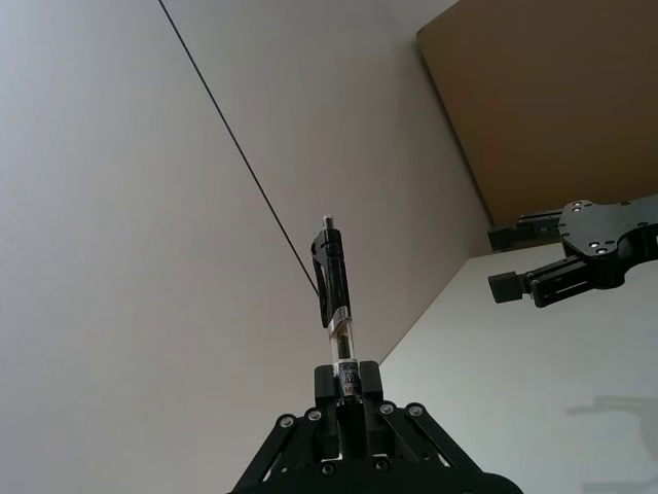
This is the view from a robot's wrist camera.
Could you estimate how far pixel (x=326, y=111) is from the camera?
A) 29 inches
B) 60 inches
A
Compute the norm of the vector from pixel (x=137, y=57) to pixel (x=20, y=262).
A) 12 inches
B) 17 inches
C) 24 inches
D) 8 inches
A
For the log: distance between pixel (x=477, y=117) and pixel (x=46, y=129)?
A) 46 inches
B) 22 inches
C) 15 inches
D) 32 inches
D
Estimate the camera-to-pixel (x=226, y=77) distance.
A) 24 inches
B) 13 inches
A
